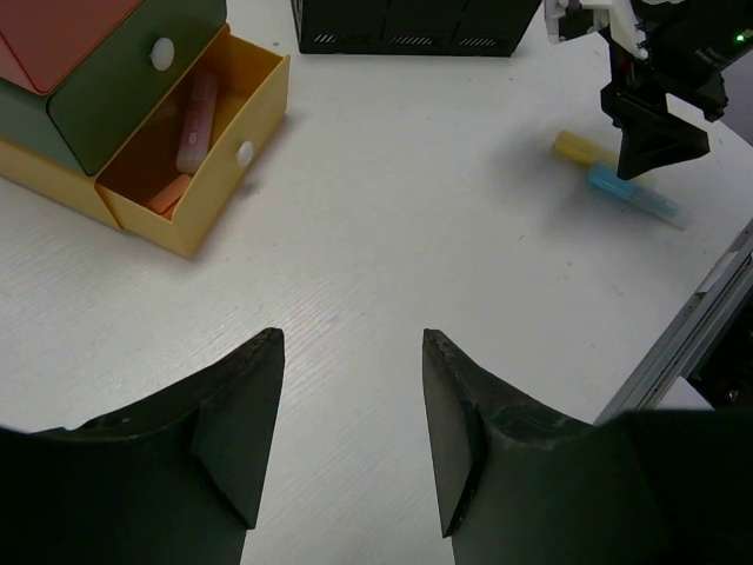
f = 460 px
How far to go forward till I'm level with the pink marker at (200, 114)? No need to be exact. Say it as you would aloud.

Twenty-nine centimetres

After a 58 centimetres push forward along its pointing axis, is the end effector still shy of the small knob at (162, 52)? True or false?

False

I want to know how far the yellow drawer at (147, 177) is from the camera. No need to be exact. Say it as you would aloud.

Thirty-nine centimetres

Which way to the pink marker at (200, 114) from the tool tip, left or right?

Left

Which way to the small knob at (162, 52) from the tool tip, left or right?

Left

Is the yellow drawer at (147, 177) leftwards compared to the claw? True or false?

True

